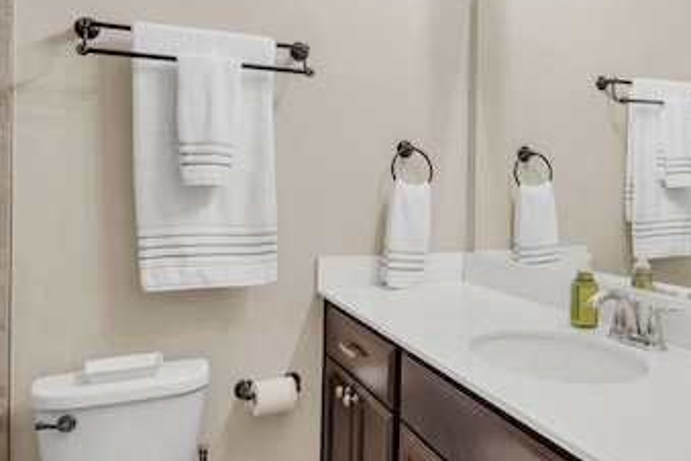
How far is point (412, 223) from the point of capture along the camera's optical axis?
2.06 metres

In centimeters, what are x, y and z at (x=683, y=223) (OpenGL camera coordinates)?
(80, 1, -139)

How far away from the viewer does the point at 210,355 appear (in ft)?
6.54

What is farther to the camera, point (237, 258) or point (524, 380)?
point (237, 258)

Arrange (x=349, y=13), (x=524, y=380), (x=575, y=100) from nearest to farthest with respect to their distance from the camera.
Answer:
(x=524, y=380) → (x=575, y=100) → (x=349, y=13)

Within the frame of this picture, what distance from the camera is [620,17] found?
1.55 metres

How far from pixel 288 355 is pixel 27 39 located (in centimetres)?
116

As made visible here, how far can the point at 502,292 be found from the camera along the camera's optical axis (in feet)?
6.55

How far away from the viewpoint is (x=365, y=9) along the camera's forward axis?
206 cm

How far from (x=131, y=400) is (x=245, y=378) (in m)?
0.41

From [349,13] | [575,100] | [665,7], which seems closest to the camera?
[665,7]

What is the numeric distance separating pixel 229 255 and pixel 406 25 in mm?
979

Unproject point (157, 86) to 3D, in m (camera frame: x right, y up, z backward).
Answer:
(-0.50, 0.40, -1.79)

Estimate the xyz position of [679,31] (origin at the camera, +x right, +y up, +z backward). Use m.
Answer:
(0.79, 0.47, -1.35)

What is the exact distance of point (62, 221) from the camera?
6.07ft

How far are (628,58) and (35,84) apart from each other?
5.19 ft

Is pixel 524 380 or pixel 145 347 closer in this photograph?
pixel 524 380

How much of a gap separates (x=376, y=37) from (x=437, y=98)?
30cm

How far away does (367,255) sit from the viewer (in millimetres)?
2125

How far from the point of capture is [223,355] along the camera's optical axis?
200 cm

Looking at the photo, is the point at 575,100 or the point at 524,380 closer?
the point at 524,380

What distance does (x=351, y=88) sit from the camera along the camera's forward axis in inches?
81.3

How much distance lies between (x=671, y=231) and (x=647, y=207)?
101 millimetres
